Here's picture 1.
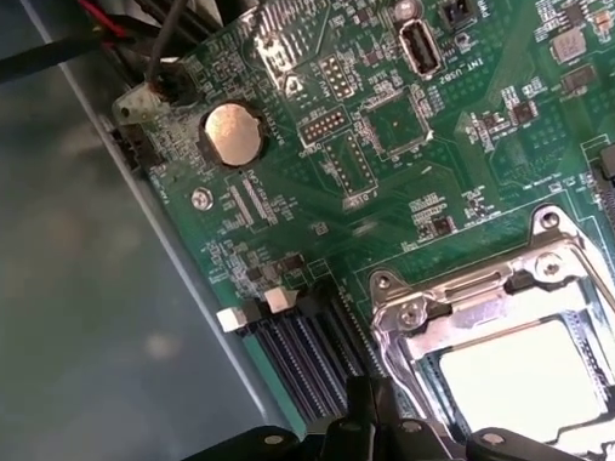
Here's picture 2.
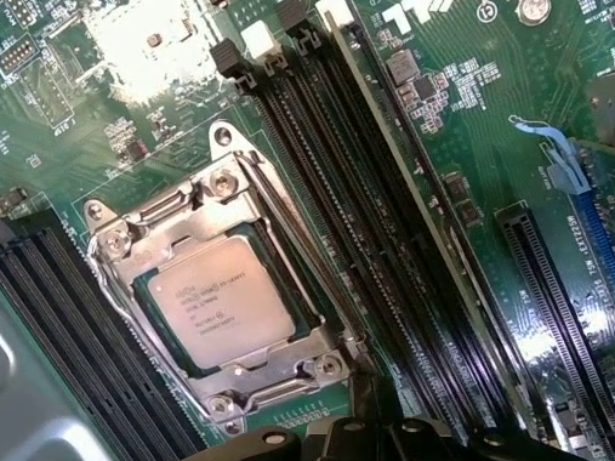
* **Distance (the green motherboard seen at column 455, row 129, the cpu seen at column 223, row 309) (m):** 0.092
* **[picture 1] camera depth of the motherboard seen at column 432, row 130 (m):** 0.143
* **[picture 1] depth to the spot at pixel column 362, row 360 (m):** 0.169
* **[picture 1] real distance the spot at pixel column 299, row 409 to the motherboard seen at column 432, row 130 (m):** 0.116
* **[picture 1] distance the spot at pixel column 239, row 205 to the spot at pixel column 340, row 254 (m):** 0.039
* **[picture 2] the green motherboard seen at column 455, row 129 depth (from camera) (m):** 0.134
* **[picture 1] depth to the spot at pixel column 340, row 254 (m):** 0.164
